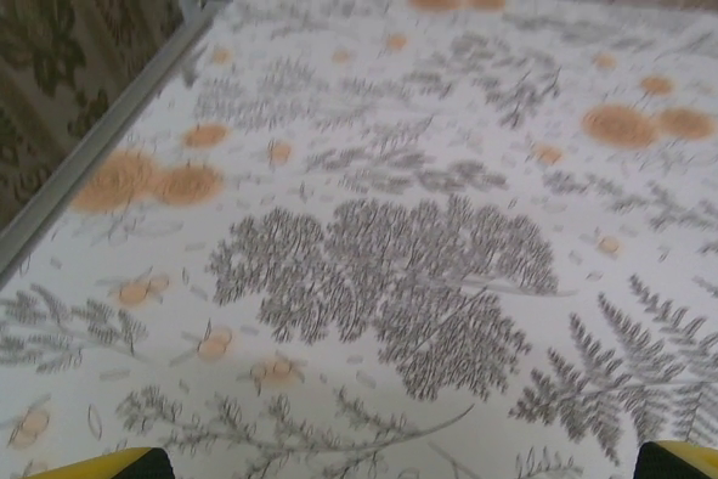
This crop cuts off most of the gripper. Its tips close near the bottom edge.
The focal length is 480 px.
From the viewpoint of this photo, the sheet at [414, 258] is 8.6 inches away.
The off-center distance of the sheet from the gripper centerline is 0.3 inches right.
